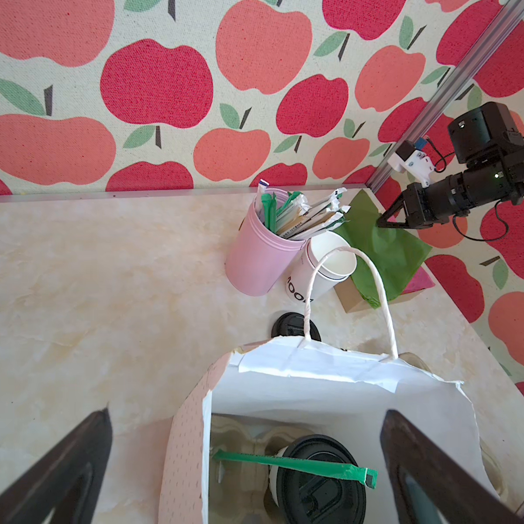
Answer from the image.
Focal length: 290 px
in the photo, which way should the gripper shift sideways to get out of the way of the green stirrer?
left
What displacement of the green stirrer near (x=294, y=464), in camera-frame left/right, up/down and forward/back, would make it coincide with the pulp carrier near (x=238, y=491)? Give it in centimetres. Roughly is fine. Use signs: + is left and down and forward.
+5, +8, +8
